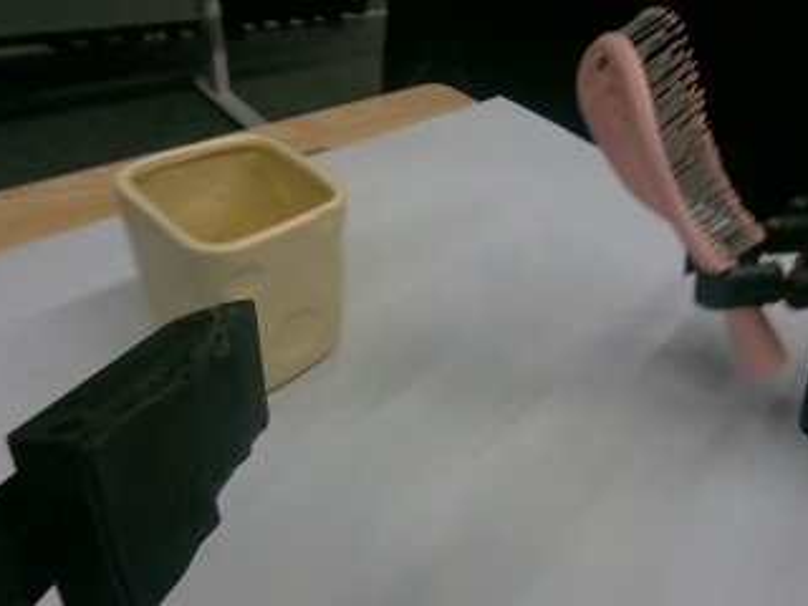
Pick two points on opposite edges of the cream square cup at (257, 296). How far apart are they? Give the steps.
Real size: about 13.1 cm
Edge pixels: (216, 140), (281, 384)
Size in the image = sqrt((281 - 216)^2 + (384 - 140)^2) = 253 px
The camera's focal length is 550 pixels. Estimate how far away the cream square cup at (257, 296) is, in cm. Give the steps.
Depth = focal length * real size / size in the image = 550 * 13.1 / 253 = 28.5 cm
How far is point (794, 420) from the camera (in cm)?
36.8
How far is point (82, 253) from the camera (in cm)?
35.3
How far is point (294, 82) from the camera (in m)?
1.941
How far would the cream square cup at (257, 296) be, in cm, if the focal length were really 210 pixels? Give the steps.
Depth = focal length * real size / size in the image = 210 * 13.1 / 253 = 10.9 cm
